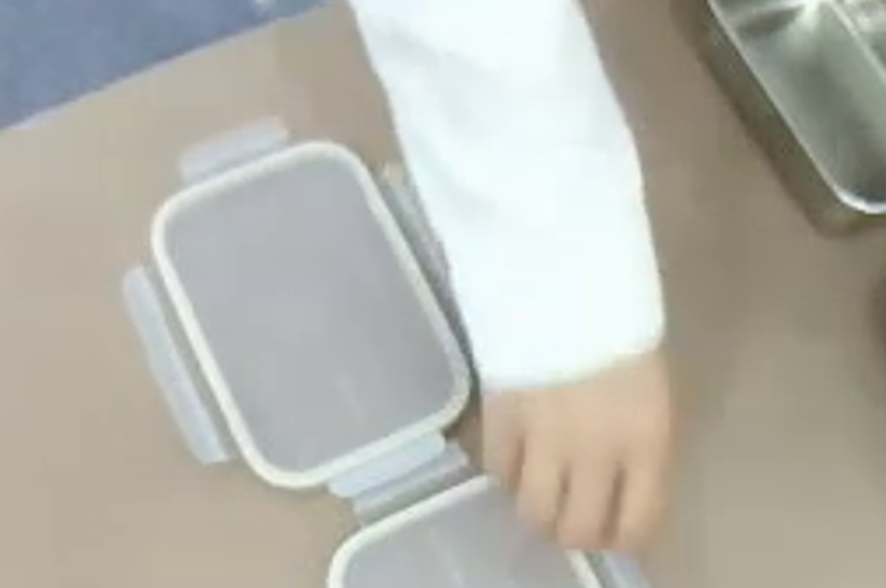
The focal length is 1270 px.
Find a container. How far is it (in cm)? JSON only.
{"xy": [856, 99], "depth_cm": 77.5}
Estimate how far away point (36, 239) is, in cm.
67.0
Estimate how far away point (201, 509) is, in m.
0.65
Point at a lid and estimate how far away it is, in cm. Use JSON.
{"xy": [327, 351], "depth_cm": 67.6}
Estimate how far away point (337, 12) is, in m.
0.74
